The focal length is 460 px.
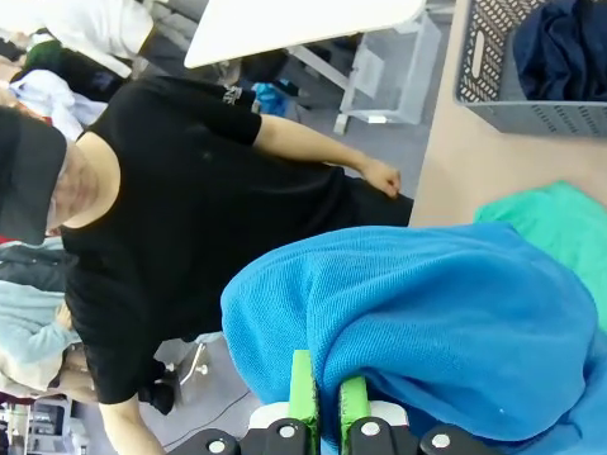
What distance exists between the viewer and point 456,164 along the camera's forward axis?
742 mm

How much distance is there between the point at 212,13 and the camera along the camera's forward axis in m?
1.691

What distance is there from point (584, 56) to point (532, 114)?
4.67 inches

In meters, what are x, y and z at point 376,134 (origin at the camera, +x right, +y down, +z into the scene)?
(0.347, -0.438, 2.135)

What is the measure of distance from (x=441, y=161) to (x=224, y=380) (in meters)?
2.121

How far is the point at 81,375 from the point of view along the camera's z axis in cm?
255.6

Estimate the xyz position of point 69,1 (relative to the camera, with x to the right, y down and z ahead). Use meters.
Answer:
(-1.436, -1.379, 2.327)

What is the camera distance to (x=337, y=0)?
3.665 feet

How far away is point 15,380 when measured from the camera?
89.29 inches

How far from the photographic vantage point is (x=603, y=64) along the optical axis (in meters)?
0.467

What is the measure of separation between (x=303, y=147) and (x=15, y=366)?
237.6 centimetres

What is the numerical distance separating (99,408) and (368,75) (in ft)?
11.940

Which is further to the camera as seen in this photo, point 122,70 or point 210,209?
point 122,70

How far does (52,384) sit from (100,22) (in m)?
2.257

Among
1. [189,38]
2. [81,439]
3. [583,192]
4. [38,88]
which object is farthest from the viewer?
[81,439]

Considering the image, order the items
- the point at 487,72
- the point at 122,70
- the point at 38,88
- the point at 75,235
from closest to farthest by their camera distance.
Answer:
the point at 75,235, the point at 487,72, the point at 38,88, the point at 122,70

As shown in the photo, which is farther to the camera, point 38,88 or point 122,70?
point 122,70

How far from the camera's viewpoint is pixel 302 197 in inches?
31.96

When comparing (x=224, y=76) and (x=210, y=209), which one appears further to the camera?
(x=224, y=76)

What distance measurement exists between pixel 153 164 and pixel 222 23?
1153 millimetres

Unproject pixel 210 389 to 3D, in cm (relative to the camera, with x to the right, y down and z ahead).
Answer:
(-55.4, 96.4, 259.6)

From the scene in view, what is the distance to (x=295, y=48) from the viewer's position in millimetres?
1993

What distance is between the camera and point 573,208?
0.559 m
